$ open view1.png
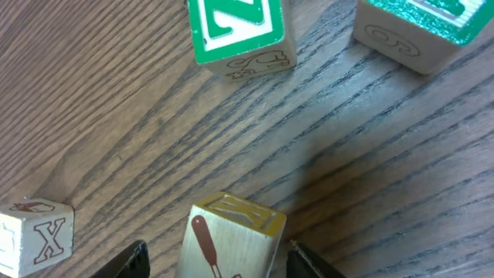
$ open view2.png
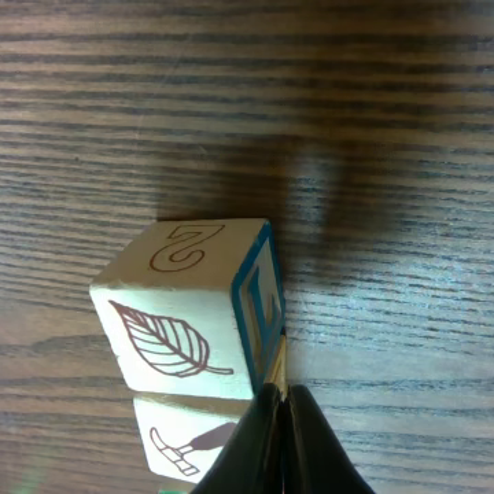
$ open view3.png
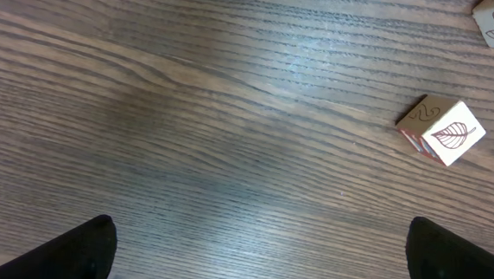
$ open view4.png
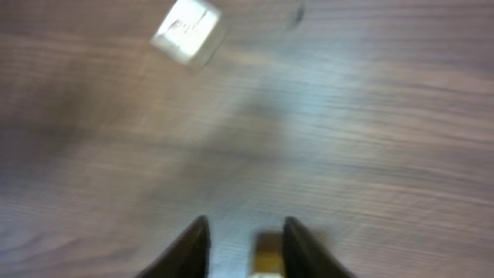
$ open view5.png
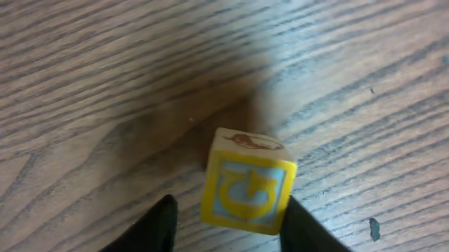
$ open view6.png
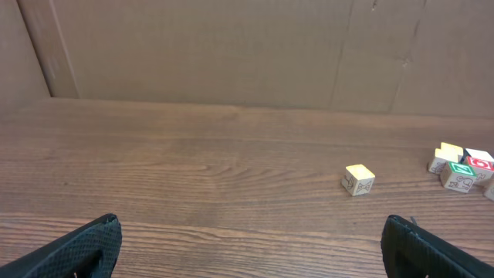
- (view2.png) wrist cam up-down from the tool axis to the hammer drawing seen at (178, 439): down: 14 mm
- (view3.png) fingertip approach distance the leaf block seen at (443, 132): 78 mm
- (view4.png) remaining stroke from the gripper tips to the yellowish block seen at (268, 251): 66 mm
